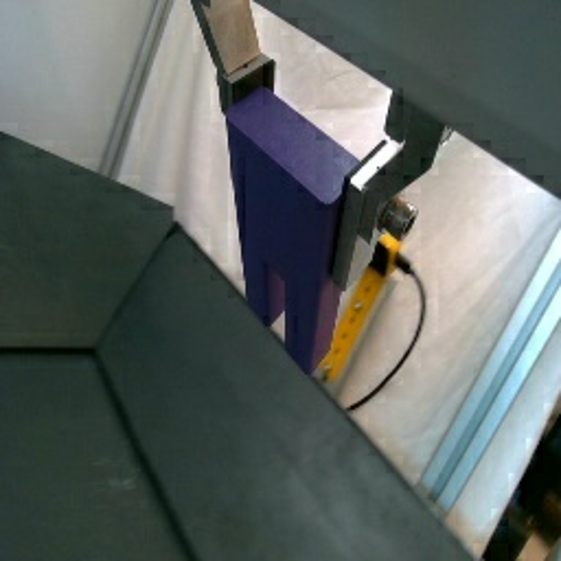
- the spot at [150, 106] camera range: 34.8 inches
- the spot at [209, 507] camera range: 14.5 inches
- the spot at [529, 226] camera range: 16.6 inches
- the spot at [367, 502] camera range: 14.2 inches
- the spot at [450, 288] camera range: 18.1 inches
- the spot at [95, 31] camera range: 33.3 inches
